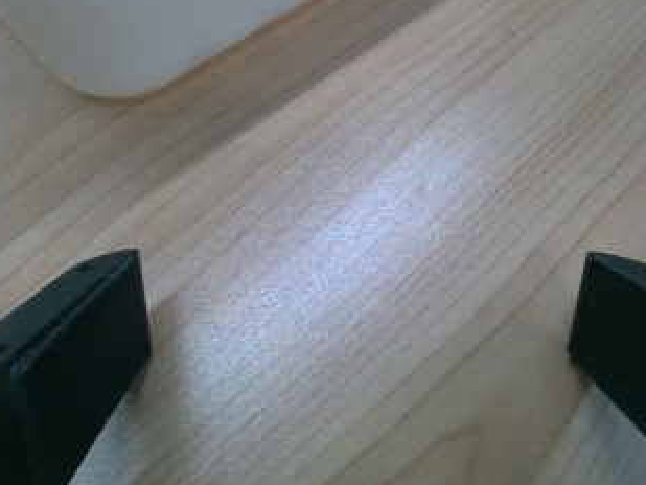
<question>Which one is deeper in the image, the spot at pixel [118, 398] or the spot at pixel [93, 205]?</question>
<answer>The spot at pixel [93, 205] is more distant.</answer>
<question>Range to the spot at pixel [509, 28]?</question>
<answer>Roughly 14.5 cm from the viewpoint.</answer>
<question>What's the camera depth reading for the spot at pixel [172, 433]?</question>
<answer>It's 9.3 cm away.</answer>
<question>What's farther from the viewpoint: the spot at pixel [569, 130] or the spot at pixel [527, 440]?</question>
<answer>The spot at pixel [569, 130].</answer>
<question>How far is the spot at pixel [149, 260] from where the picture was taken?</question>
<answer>Approximately 11.0 cm.</answer>
